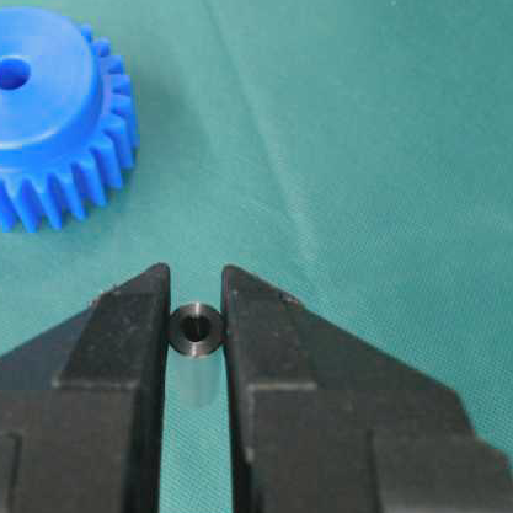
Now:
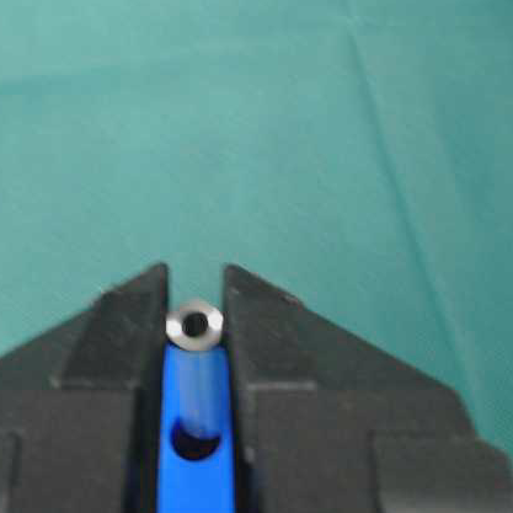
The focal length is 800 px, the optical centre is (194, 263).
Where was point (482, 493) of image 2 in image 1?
on the gripper
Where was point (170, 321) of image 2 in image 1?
moved
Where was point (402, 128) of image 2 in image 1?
out of view
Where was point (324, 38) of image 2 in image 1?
out of view
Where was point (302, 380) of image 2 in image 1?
on the gripper
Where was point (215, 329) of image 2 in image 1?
moved
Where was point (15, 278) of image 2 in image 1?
out of view
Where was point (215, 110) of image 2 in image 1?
out of view
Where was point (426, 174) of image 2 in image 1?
out of view
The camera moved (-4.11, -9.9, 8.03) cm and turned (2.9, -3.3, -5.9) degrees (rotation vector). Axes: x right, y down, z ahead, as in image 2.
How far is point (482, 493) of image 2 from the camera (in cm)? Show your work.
Match in image 1: it moves with the camera, so can't triangulate
Depth by eye ~ 7.8 cm
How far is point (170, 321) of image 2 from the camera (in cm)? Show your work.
Match in image 1: it moved, so can't triangulate
Depth by eye ~ 14.0 cm
